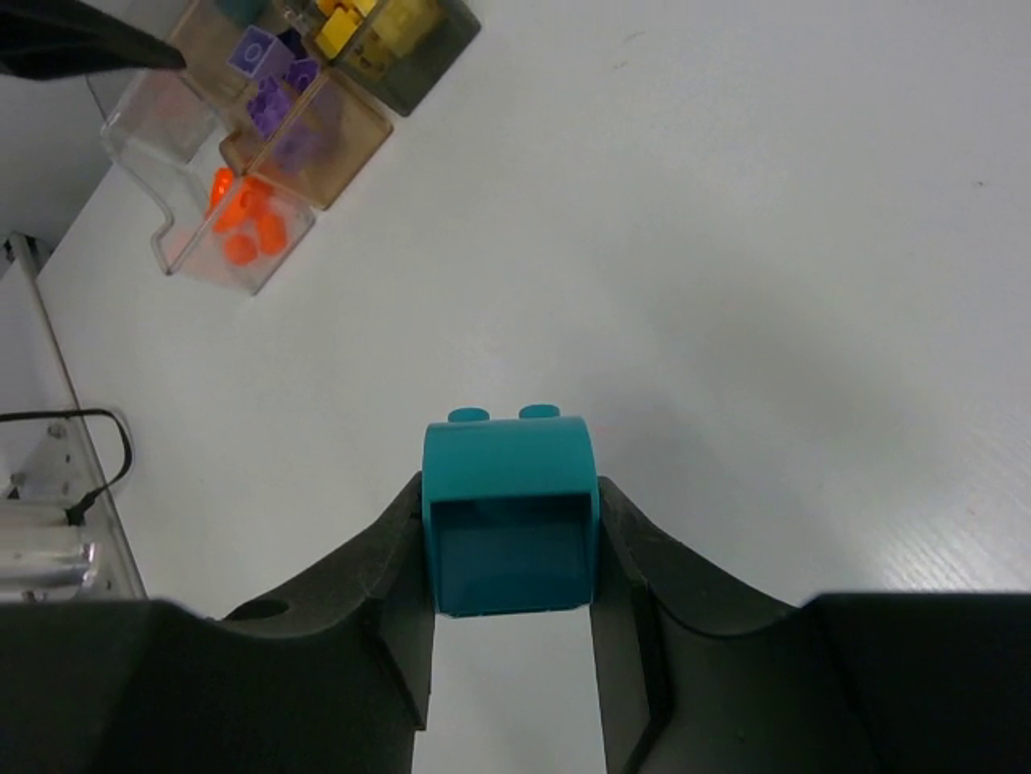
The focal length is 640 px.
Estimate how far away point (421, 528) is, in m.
0.110
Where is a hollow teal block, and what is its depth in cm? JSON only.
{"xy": [509, 484], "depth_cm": 11.6}
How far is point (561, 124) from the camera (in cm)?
34.3
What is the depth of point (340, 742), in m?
0.063
